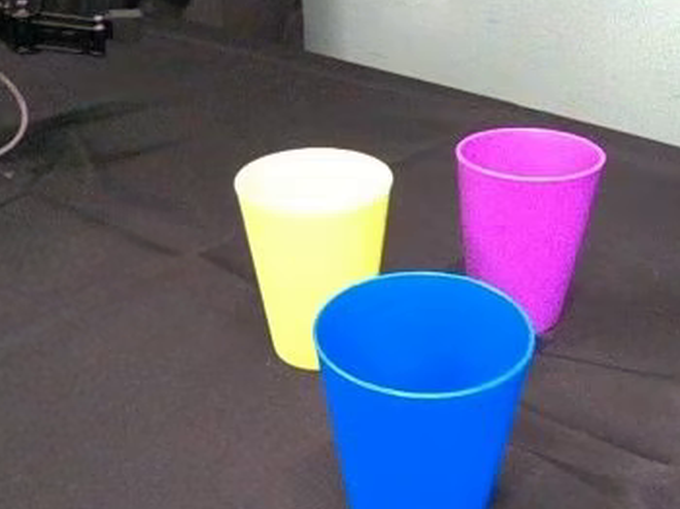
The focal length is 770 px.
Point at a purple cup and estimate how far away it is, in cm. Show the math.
Location: (527, 181)
Opposite edges: (461, 207), (581, 240)
Size in the image = √((581 − 461)² + (240 − 207)²) = 124 px
Actual size ≈ 5.4 cm
Distance = focal length × actual size ÷ size in the image = 770 × 5.4 ÷ 124 = 33.5 cm
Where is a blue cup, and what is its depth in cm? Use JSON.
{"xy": [424, 352], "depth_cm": 26.4}
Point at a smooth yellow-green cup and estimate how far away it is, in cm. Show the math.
Location: (321, 210)
Opposite edges: (254, 270), (383, 239)
Size in the image = √((383 − 254)² + (270 − 239)²) = 133 px
Actual size ≈ 5.4 cm
Distance = focal length × actual size ÷ size in the image = 770 × 5.4 ÷ 133 = 31.3 cm
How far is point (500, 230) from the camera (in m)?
0.325
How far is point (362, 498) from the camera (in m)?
0.240
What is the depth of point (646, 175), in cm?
51.0
